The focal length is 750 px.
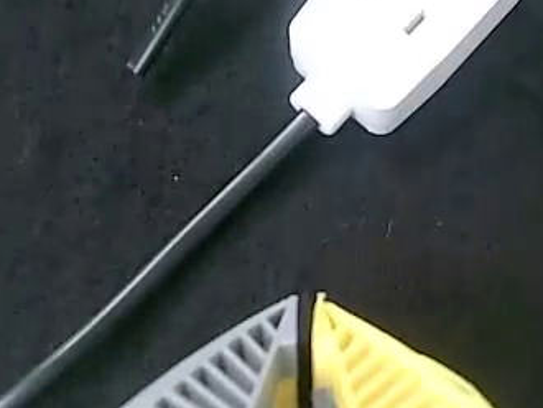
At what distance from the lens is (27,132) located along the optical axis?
0.163 meters

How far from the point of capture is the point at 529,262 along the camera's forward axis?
0.148 metres

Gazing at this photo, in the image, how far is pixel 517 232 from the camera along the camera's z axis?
0.150 m

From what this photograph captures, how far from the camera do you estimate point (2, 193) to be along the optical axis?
0.160 meters

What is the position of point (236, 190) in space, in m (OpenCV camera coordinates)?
(-0.007, -0.003, 0.154)

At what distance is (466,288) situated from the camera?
0.148m

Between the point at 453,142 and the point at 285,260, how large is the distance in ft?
0.142

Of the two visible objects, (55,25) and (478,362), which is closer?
(478,362)

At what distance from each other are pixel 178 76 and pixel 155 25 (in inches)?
0.45

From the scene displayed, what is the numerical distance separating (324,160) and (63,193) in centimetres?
5.4

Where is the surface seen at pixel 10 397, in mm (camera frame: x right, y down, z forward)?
(-49, 36, 148)

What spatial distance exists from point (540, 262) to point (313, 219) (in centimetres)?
4.7

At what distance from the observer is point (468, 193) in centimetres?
15.2

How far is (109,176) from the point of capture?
15.9 cm

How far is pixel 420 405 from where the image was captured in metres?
0.101

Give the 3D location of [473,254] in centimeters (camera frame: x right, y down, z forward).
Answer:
(4.1, 1.0, 14.9)

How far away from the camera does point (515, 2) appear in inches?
6.02

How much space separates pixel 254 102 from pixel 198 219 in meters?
0.028

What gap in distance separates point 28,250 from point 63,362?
24 millimetres

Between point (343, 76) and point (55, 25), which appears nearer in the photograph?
point (343, 76)
